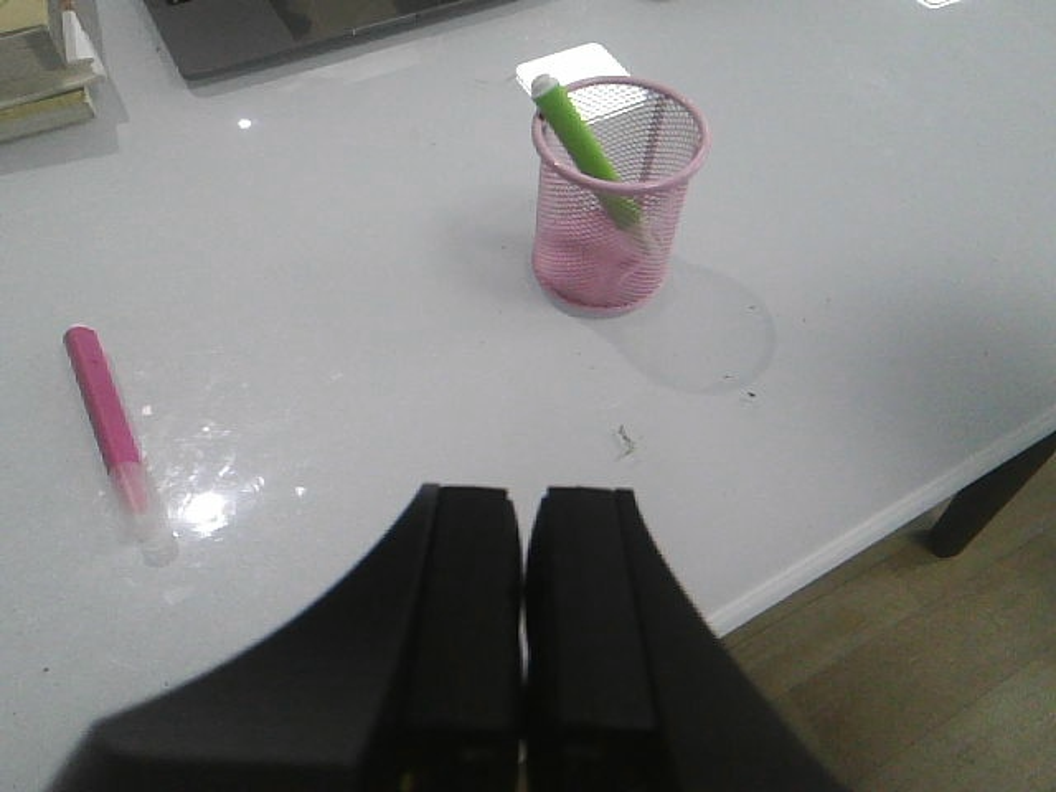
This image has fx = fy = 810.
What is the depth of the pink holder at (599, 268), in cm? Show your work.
True size ≈ 12.6 cm
Edges: (621, 78), (621, 312)
Size in pixels = 312 - 78 = 234 px
Depth = focal length · true size / size in pixels = 810 · 12.6 / 234 = 43.6 cm
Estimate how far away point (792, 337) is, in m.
0.457
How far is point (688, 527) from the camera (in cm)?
38.8
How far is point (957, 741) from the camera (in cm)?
101.8
